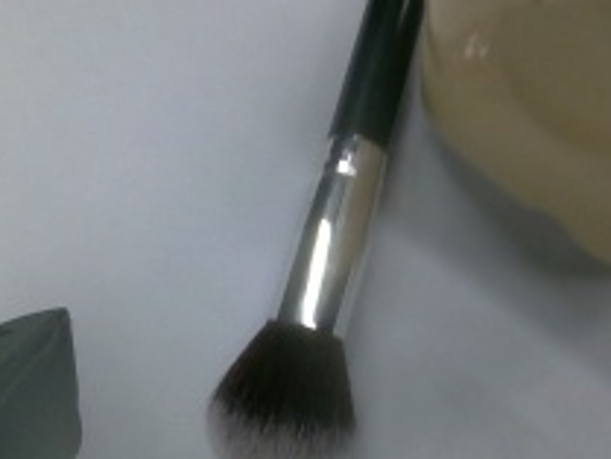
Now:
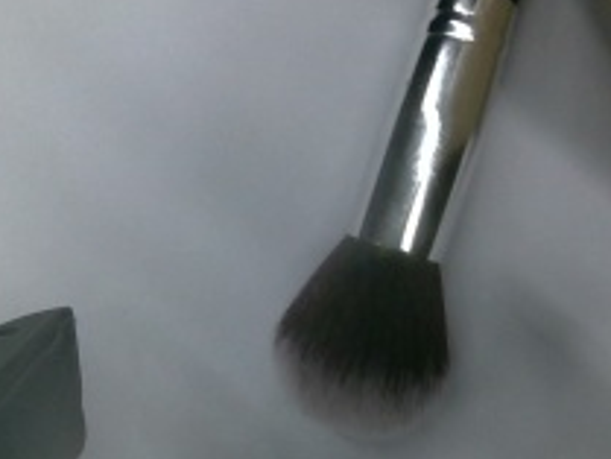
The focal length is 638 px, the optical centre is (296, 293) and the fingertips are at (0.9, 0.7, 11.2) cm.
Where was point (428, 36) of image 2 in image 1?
[323, 173]
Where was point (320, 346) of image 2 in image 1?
[243, 401]
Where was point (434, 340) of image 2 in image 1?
[339, 398]
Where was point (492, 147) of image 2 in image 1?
[379, 257]
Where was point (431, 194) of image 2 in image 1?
[331, 285]
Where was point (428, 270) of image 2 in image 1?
[333, 344]
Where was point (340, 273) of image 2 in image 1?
[263, 344]
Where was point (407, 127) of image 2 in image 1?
[310, 237]
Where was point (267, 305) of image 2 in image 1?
[204, 390]
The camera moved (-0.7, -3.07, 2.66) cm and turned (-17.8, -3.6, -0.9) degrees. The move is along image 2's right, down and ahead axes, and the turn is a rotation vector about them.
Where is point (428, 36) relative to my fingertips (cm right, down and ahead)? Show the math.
In image 1: (323, 173)
Lens distortion: small
With the camera's turn undone = (323, 173) rotated by (17.8, 3.6, 0.9) degrees = (373, -53)
Disparity in y = -53 − 36 = -89 px
Pixels from centre = -53 − 293 = -346 px
Depth = (focal length × move down − pixels from centre × move ahead) / disparity = (638 × (-3.07) − (-346) × 2.66) / (-89) = (-1958.66 − (-920.36)) / (-89) = -1038.3 / (-89) = 11.7 cm
Right of the camera = (x − centre x) × depth / focal length = (428 − 296) × 11.7 / 638 = 2.4 cm
Down from the camera = (y − centre y) × depth / focal length = (36 − 293) × 11.7 / 638 = -4.7 cm
Offset = (right, down, depth) − fingertips = (2.4, -4.7, 11.7) − (0.9, 0.7, 11.2) = (1.5, -5.4, 0.5) cm
Between the fingers? no
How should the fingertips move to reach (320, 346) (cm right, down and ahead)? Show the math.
In image 1: (243, 401)
Lens distortion: small
With the camera's turn undone = (243, 401) rotated by (17.8, 3.6, 0.9) degrees = (284, 201)
Disparity in y = 201 − 346 = -145 px
Pixels from centre = 201 − 293 = -92 px
Depth = (focal length × move down − pixels from centre × move ahead) / disparity = (638 × (-3.07) − (-92) × 2.66) / (-145) = (-1958.66 − (-244.72)) / (-145) = -1713.94 / (-145) = 11.8 cm
Right of the camera = (x − centre x) × depth / focal length = (320 − 296) × 11.8 / 638 = 0.4 cm
Down from the camera = (y − centre y) × depth / focal length = (346 − 293) × 11.8 / 638 = 1.0 cm
Offset = (right, down, depth) − fingertips = (0.4, 1.0, 11.8) − (0.9, 0.7, 11.2) = (-0.5, 0.3, 0.6) cm
Between the fingers? maybe
